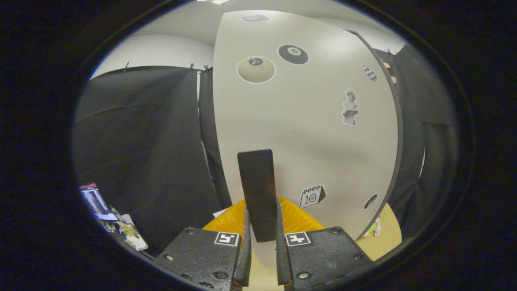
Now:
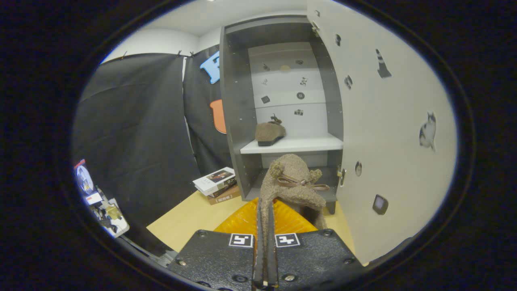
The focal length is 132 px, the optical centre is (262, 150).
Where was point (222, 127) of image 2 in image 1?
hidden
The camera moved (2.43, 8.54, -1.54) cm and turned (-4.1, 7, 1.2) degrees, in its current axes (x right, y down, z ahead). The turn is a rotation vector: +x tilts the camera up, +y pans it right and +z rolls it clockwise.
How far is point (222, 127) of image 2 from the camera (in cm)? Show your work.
In image 1: hidden, so can't triangulate
Depth ≈ 38.5 cm
